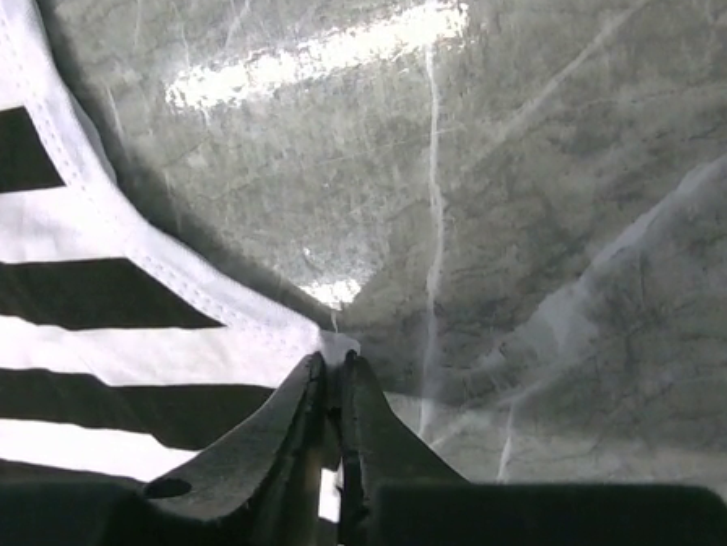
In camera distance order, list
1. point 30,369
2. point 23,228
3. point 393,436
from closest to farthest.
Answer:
point 393,436
point 23,228
point 30,369

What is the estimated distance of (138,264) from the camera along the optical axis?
0.156 meters

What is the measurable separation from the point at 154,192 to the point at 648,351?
114mm

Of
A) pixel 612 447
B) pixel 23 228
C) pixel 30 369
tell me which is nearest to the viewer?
pixel 612 447

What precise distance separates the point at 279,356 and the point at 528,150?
0.076m

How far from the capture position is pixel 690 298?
11.8 cm

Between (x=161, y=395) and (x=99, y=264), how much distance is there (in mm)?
40

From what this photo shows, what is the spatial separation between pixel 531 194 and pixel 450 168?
0.053 feet

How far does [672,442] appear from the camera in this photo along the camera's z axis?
0.429 feet

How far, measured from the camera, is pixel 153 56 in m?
0.138

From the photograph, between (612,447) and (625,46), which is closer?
(625,46)

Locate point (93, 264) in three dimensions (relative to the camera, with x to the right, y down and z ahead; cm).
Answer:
(-6.9, -0.2, 16.2)

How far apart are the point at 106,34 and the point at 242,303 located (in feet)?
0.218

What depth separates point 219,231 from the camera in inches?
5.89

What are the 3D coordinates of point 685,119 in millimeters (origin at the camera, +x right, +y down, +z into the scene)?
(54, -26, 107)

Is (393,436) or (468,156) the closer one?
(393,436)

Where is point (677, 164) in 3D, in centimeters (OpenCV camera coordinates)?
(5.4, -1.9, 11.1)

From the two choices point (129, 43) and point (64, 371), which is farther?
point (64, 371)

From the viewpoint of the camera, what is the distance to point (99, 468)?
198 millimetres

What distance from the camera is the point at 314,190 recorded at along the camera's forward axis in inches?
5.39

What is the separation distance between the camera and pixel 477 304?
0.134m

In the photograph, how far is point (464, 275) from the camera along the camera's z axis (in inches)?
5.21

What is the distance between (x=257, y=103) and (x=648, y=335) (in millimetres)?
91
